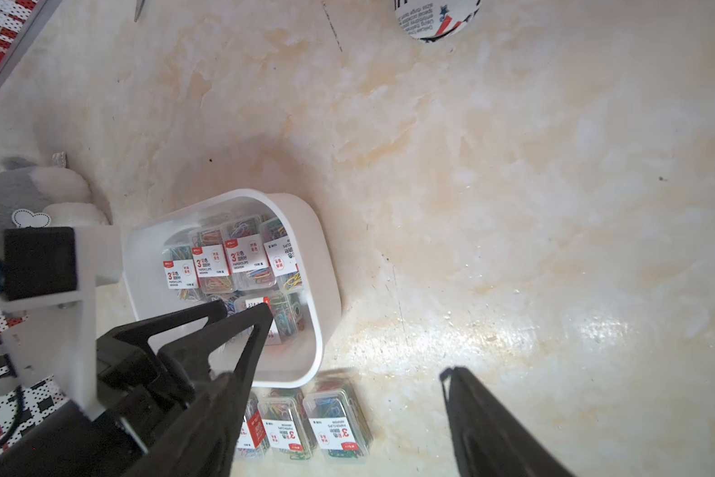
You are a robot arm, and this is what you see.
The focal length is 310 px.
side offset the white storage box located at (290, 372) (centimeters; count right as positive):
-4.7
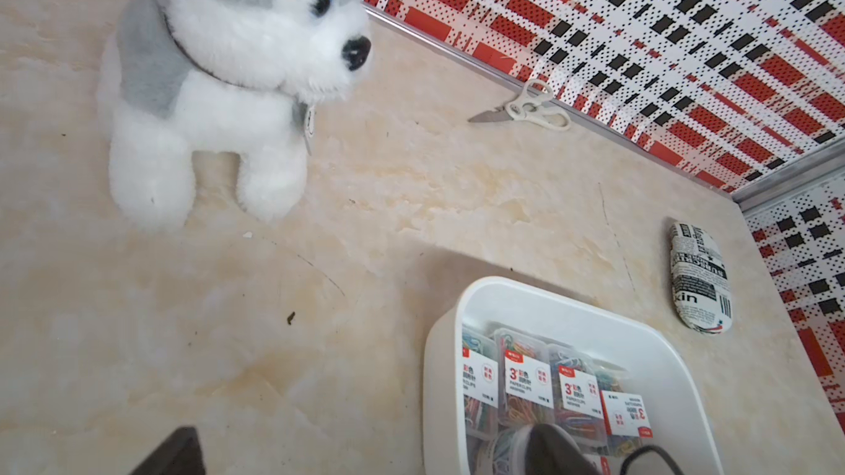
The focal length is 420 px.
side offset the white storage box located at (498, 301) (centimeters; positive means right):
10.5
